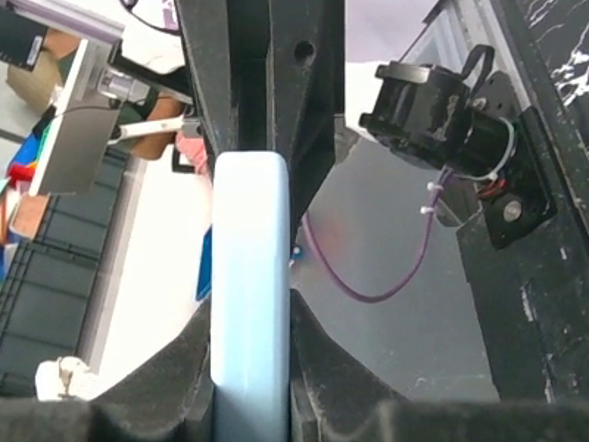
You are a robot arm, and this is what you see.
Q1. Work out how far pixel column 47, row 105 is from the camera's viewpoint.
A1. Approximately 301.2 centimeters

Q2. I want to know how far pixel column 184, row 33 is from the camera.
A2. Approximately 22.5 centimeters

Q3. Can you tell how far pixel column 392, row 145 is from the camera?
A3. Approximately 52.4 centimeters

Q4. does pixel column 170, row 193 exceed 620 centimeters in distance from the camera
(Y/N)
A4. N

